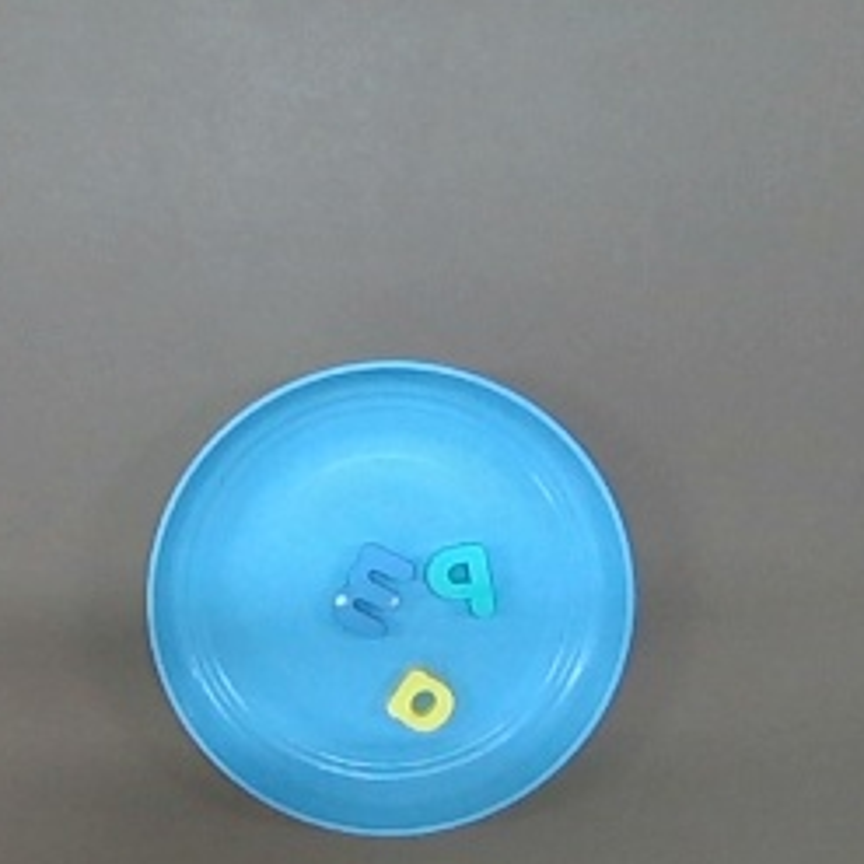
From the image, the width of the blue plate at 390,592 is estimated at 7.7in.
